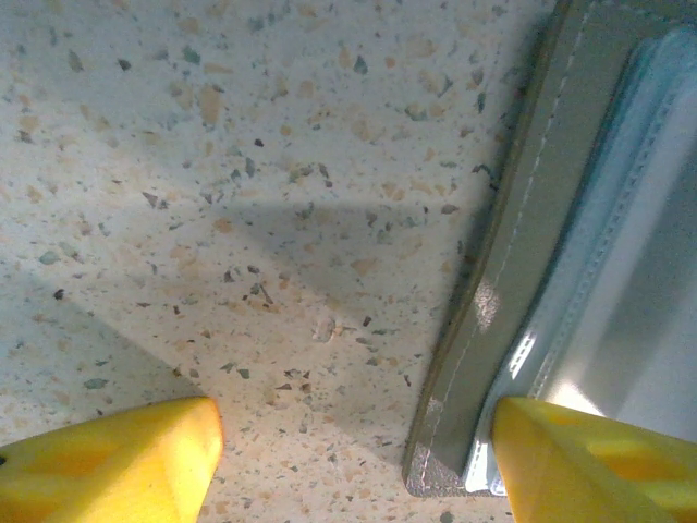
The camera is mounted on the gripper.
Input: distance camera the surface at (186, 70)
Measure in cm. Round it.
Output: Approximately 6 cm.
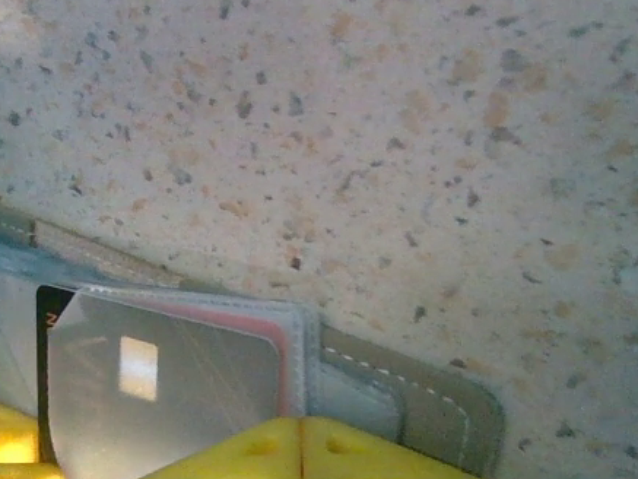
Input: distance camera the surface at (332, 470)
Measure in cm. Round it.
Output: Approximately 7 cm.
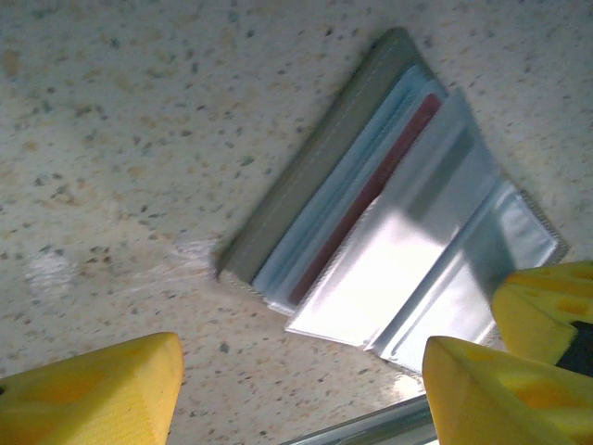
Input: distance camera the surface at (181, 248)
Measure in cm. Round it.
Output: Approximately 12 cm.
